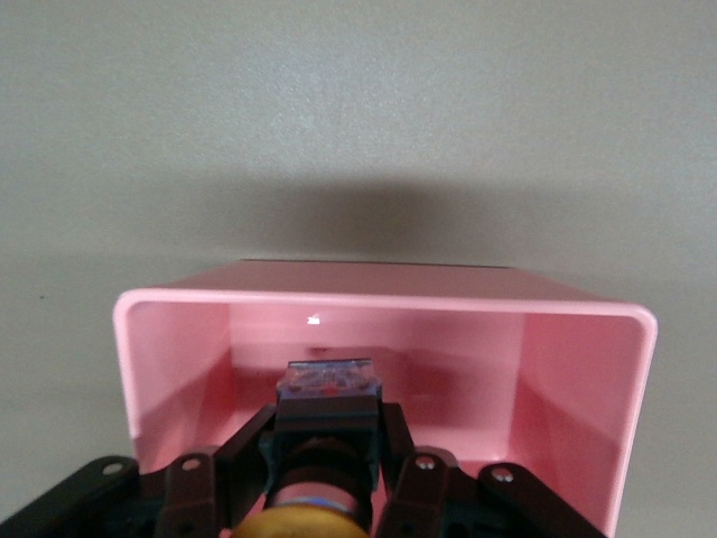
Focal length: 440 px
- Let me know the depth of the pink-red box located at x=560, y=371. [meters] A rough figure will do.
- 0.16 meters
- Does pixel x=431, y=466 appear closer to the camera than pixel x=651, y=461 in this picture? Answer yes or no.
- Yes
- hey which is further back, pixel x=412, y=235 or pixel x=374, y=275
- Pixel x=412, y=235
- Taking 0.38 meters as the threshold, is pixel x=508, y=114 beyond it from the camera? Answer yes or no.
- No
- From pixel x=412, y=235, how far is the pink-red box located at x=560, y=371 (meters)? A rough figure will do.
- 0.08 meters
